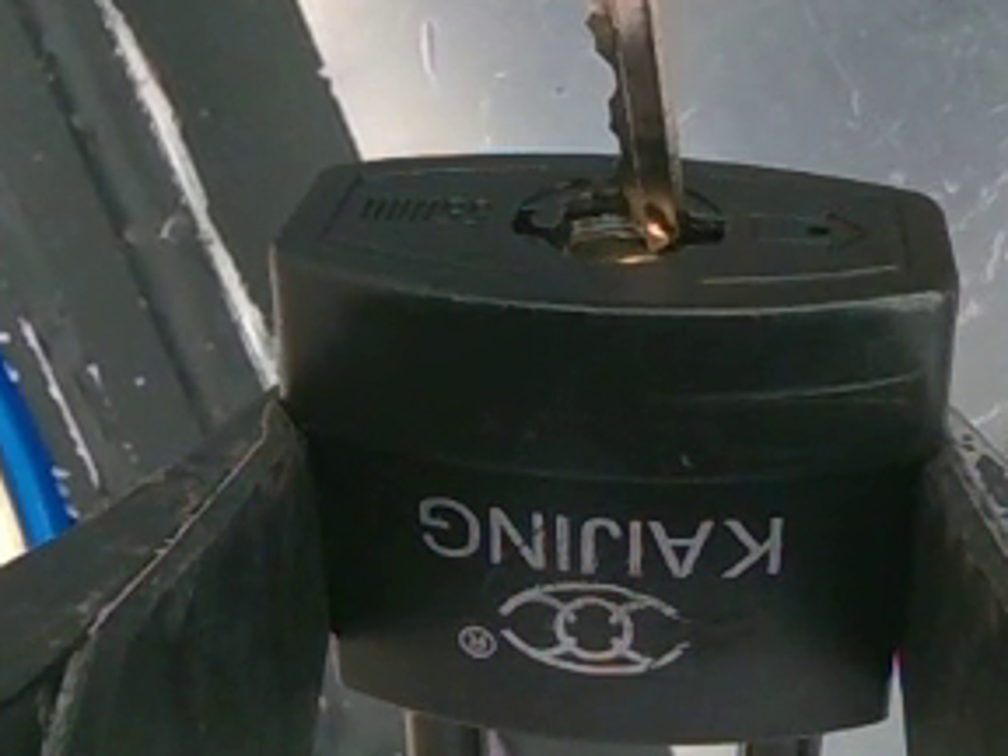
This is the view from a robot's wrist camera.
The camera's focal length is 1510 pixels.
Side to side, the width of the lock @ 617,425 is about 51 millimetres.
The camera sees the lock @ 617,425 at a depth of 118 millimetres.
